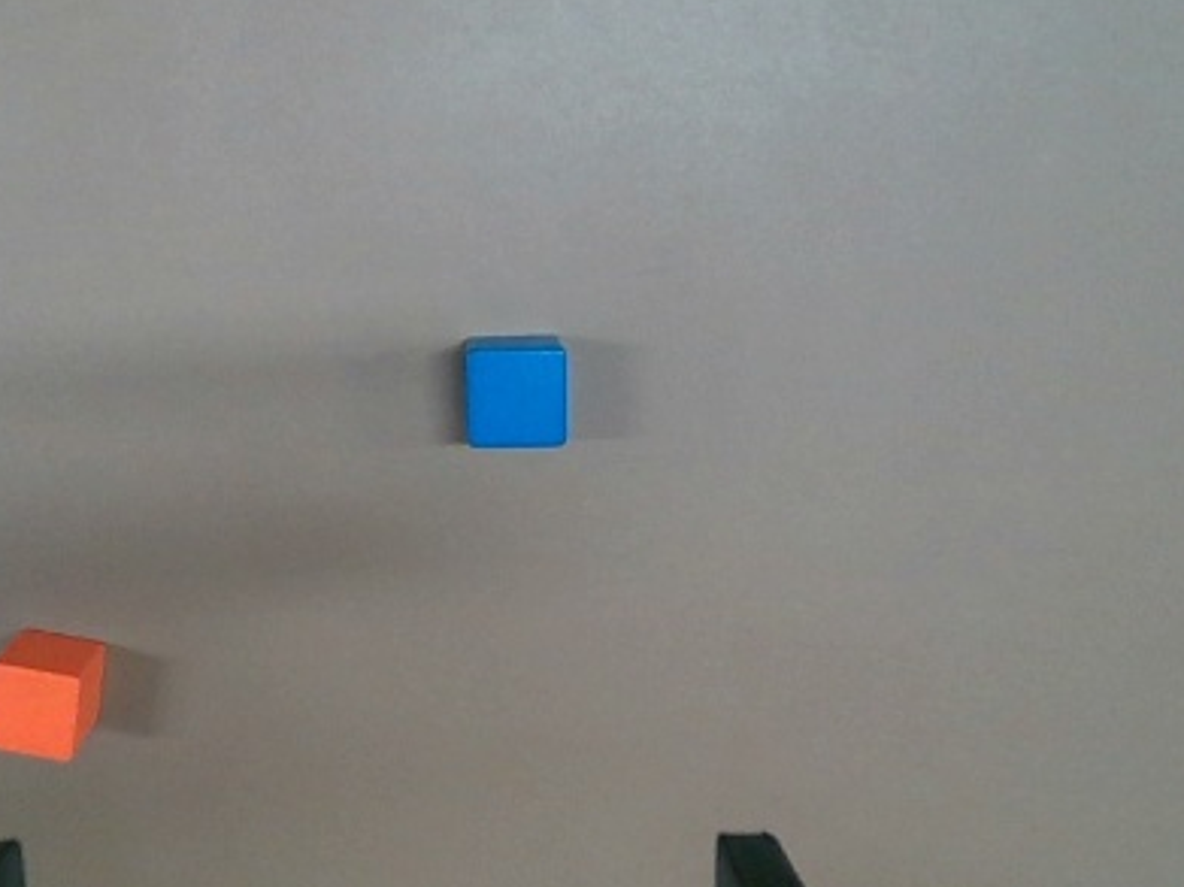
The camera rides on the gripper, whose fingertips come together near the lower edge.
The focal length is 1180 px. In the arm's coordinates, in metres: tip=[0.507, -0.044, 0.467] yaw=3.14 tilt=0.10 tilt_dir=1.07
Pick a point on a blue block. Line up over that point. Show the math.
Blue block: pixel (513, 376)
Spot straight below the gripper: (463, 359)
Error right in the picture ≈ 0.026 m
Error up in the picture ≈ -0.002 m
Picture right, in the arm's axes = (cos(yaw), sin(yaw)) = (cos(3.14), sin(3.14)) = (-1.000, 0.002)
Picture up, in the arm's axes = (-sin(yaw), cos(yaw)) = (-0.002, -1.000)
Move = error right × picture right + error up × picture up = 0.026 × (-1.000, 0.002) + (-0.002) × (-0.002, -1.000) = (-0.026, 0.002) m
Goal = tip + move = (0.507, -0.044) + (-0.026, 0.002) = (0.481, -0.042) m
Length of the move = √((-0.026)² + 0.002²) = 0.026 m
Lined up before moving (within 0.02 m)? 0.026 ≥ 0.02, so no
